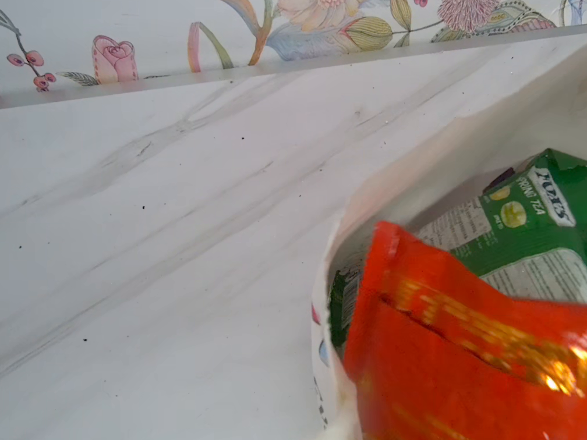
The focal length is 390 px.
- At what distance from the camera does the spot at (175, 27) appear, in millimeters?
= 494
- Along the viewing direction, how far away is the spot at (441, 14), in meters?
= 0.522
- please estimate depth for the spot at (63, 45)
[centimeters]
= 49.5
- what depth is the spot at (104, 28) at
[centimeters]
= 48.7
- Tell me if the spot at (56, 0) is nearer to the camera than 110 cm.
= yes
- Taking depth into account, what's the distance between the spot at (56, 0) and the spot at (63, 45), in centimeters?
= 4.8
